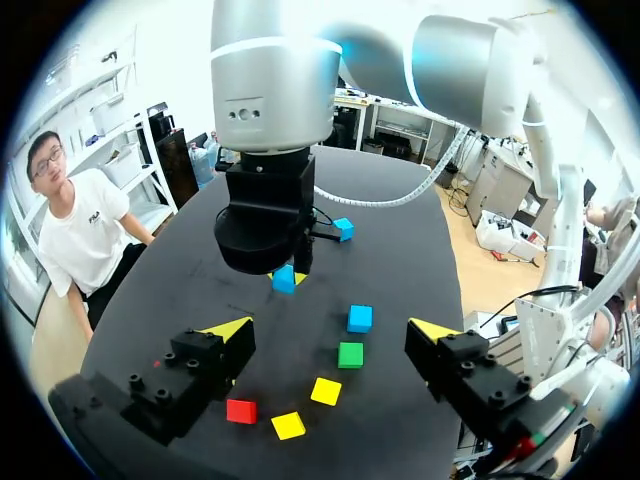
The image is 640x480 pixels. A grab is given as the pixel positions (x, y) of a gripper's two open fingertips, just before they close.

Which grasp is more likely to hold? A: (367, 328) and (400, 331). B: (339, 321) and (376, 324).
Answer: B

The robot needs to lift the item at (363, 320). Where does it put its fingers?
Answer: [[340, 320], [375, 323]]

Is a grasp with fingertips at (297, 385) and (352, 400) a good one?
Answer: Yes

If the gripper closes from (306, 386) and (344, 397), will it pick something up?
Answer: Yes

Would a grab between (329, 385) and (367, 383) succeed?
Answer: No

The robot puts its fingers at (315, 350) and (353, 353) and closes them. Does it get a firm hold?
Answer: No

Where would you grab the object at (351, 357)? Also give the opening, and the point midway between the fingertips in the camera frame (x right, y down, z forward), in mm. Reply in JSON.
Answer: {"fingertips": [[329, 357], [367, 357]], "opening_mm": 52, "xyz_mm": [25, 154, 255]}

